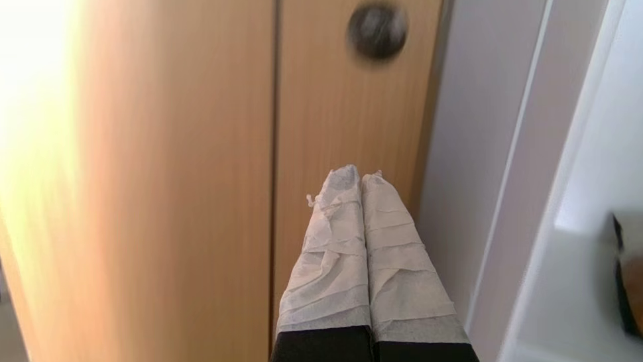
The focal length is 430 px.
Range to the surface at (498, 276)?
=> 505 millimeters
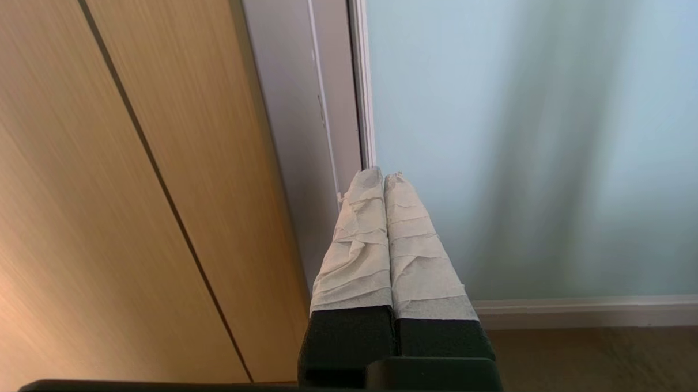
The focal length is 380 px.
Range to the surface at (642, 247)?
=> 745 millimeters
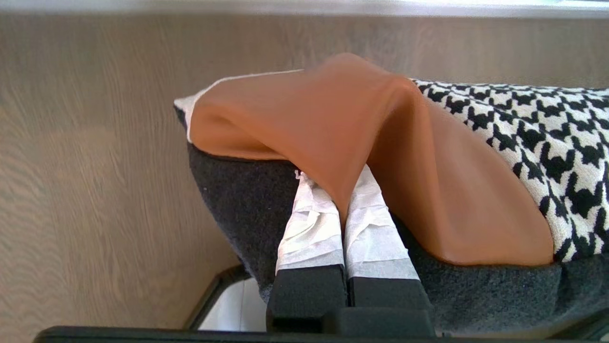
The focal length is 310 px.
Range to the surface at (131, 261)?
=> 688 millimeters
